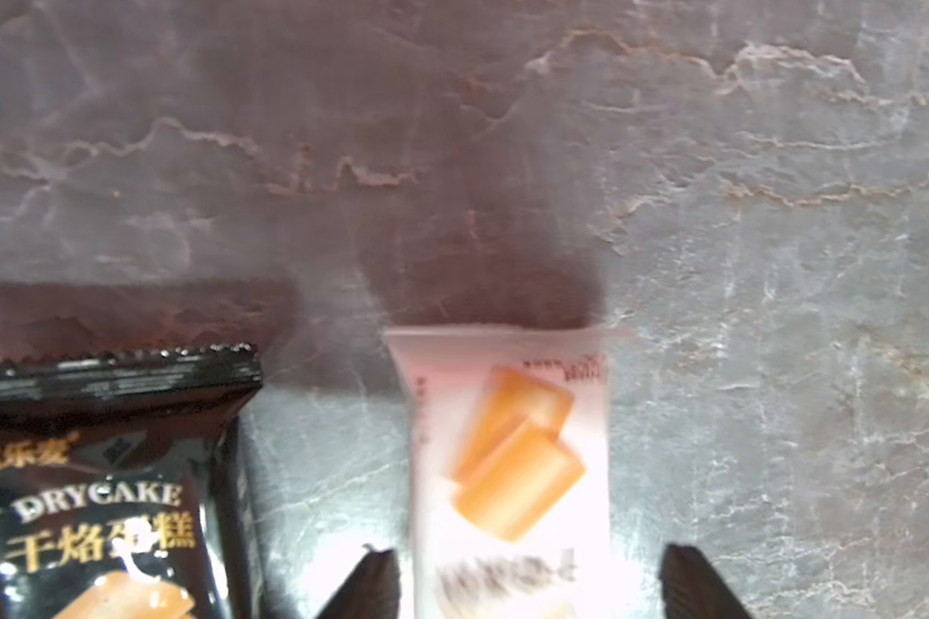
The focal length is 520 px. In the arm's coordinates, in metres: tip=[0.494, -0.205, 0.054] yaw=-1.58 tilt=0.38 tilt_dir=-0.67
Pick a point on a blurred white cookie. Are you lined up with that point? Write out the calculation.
Blurred white cookie: at (516, 526)
Where the gripper would land: (508, 505)
Offset right in the picture ≈ 0.002 m
Offset up in the picture ≈ -0.005 m
Picture right, in the arm's axes = (cos(yaw), sin(yaw)) = (cos(-1.58), sin(-1.58)) = (-0.009, -1.000)
Picture up, in the arm's axes = (-sin(yaw), cos(yaw)) = (1.000, -0.009)
Move = offset right × picture right + offset up × picture up = 0.002 × (-0.009, -1.000) + (-0.005) × (1.000, -0.009) = (-0.005, -0.002) m
New position = tip + move = (0.494, -0.205) + (-0.005, -0.002) = (0.489, -0.207) m
Distance to move = √((-0.005)² + (-0.002)²) = 0.005 m
Lined up (within 0.02 m)? 0.005 < 0.02, so yes
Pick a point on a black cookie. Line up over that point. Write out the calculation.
Black cookie: at (110, 541)
Where the gripper would land: (508, 505)
Offset right in the picture ≈ -0.077 m
Offset up in the picture ≈ 0.003 m
Picture right, in the arm's axes = (cos(yaw), sin(yaw)) = (cos(-1.58), sin(-1.58)) = (-0.009, -1.000)
Picture up, in the arm's axes = (-sin(yaw), cos(yaw)) = (1.000, -0.009)
Move = offset right × picture right + offset up × picture up = -0.077 × (-0.009, -1.000) + 0.003 × (1.000, -0.009) = (0.004, 0.077) m
New position = tip + move = (0.494, -0.205) + (0.004, 0.077) = (0.498, -0.128) m
Distance to move = √(0.004² + 0.077²) = 0.077 m
Lined up before the move (within 0.02 m)? 0.077 ≥ 0.02, so no
